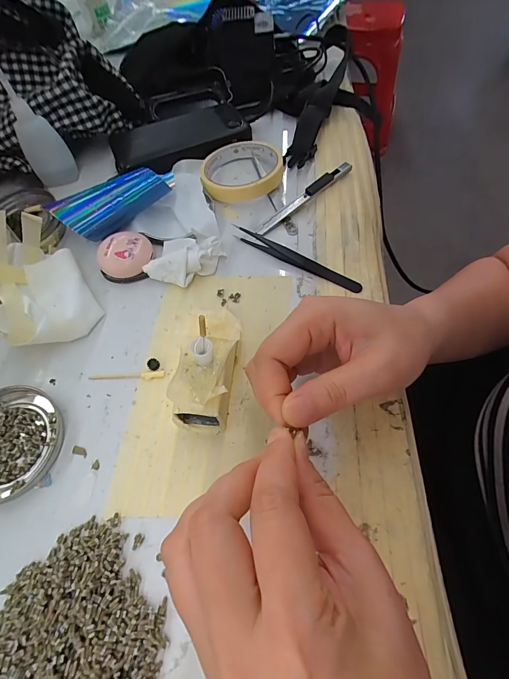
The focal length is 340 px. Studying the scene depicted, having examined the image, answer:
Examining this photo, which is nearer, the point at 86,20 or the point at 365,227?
the point at 365,227

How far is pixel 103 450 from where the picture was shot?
23.6 cm

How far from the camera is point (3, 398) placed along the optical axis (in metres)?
0.26

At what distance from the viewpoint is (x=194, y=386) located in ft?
0.73

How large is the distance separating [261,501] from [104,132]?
17.69 inches

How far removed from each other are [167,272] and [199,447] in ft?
0.50

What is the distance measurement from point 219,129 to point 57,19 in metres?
0.25

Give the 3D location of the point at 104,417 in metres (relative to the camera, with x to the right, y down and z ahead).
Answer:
(-0.110, 0.057, 0.248)

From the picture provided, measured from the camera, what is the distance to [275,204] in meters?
0.35

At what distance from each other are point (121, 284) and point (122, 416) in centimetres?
12.6

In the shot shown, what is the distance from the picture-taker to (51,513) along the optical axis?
0.715 feet

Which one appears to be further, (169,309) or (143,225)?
(143,225)

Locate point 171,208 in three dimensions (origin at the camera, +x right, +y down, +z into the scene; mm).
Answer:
(-85, -134, 350)

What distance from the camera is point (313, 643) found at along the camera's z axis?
3.82 inches

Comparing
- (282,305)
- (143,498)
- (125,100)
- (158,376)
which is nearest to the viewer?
(143,498)

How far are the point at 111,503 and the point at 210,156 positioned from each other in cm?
35.6

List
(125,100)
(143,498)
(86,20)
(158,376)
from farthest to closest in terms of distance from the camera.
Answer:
(86,20)
(125,100)
(158,376)
(143,498)

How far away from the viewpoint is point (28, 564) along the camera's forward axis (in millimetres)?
203

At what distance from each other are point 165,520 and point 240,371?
0.11 metres

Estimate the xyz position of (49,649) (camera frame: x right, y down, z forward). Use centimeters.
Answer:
(-10.8, 16.3, 17.9)

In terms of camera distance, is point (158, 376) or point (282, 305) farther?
point (282, 305)

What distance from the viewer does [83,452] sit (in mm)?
236

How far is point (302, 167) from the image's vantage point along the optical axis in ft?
1.24
